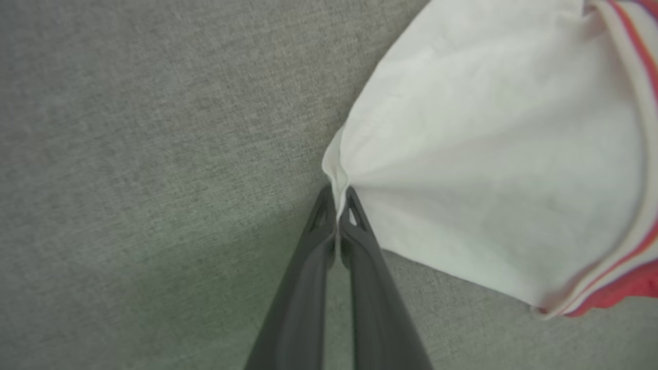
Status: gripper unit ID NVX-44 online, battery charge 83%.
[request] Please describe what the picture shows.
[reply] A dark two-jawed gripper pinches the edge of a white piece of fabric with red trim above a grey, woven-looking surface.
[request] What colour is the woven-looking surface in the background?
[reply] The woven-looking surface is grey.
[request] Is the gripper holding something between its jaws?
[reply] Yes, the gripper is pinching a piece of fabric between its jaws.
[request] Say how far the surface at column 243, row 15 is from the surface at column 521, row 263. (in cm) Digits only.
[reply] 14.8
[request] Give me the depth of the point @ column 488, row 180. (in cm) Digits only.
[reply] 10.0
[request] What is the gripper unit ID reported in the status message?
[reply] The reported gripper unit ID is NVX-44.
